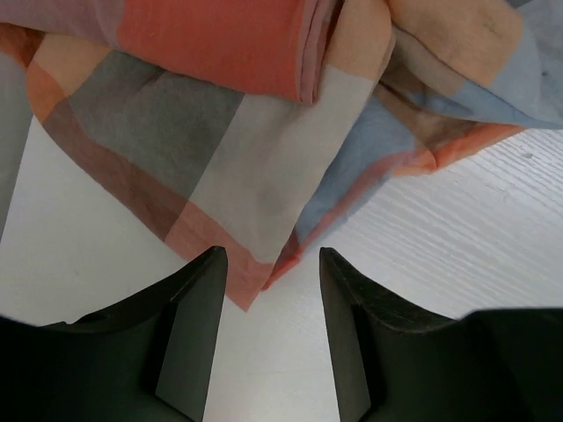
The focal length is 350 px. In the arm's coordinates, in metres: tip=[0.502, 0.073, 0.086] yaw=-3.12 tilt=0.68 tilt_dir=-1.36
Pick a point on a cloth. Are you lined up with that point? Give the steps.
Cloth: pixel (249, 171)
Where the gripper would land, going straight down: (278, 239)
Offset right in the image ≈ -0.012 m
Offset up in the image ≈ 0.033 m
Image right, in the arm's axes = (cos(yaw), sin(yaw)) = (cos(-3.12), sin(-3.12)) = (-1.000, -0.022)
Image up, in the arm's axes = (-sin(yaw), cos(yaw)) = (0.022, -1.000)
Move = offset right · image right + offset up · image up = -0.012 · (-1.000, -0.022) + 0.033 · (0.022, -1.000) = (0.013, -0.033) m
Target = tip + move = (0.502, 0.073) + (0.013, -0.033) = (0.515, 0.040) m
Length of the move = √(0.013² + (-0.033)²) = 0.035 m
Lined up (within 0.02 m)? 0.035 ≥ 0.02, so no
